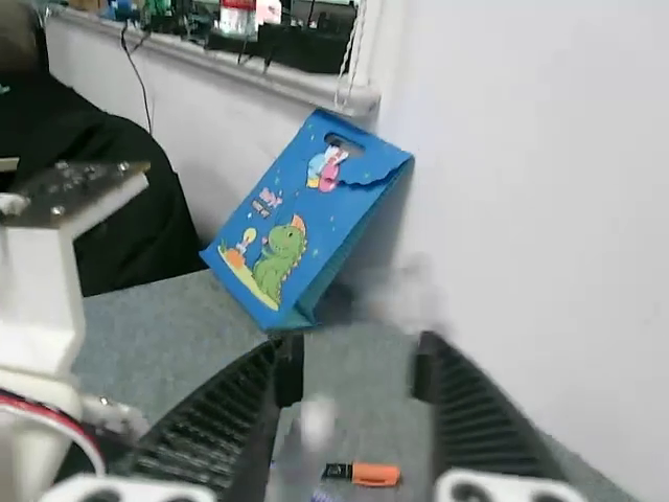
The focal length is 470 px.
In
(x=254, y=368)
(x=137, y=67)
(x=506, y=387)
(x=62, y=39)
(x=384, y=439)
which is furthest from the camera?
(x=62, y=39)

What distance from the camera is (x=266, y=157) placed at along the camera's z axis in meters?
0.825

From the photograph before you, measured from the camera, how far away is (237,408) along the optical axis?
0.313 ft

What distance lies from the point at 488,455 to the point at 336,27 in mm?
730

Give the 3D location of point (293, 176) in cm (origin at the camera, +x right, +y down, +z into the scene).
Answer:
(-7.1, -10.4, 64.9)

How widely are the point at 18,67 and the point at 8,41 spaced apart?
0.345 feet

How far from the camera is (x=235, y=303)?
2.025 feet

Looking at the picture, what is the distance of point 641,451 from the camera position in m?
0.419

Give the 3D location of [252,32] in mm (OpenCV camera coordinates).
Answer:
(-165, -392, 849)

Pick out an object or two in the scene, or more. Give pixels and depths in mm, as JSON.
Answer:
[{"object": "white wall", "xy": [524, 210], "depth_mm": 470}, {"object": "marker", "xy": [355, 474], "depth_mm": 403}, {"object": "blue gift bag", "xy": [303, 225], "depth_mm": 599}]

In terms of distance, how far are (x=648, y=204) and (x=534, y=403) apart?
0.229 metres

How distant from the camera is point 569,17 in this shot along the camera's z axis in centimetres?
41.3

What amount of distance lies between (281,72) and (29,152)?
603mm

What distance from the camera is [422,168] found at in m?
0.559

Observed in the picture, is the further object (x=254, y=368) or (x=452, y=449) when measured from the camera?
(x=254, y=368)

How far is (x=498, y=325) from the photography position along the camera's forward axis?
0.512m

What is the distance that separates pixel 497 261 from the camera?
1.647 feet

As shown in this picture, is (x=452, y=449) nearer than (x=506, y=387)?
Yes
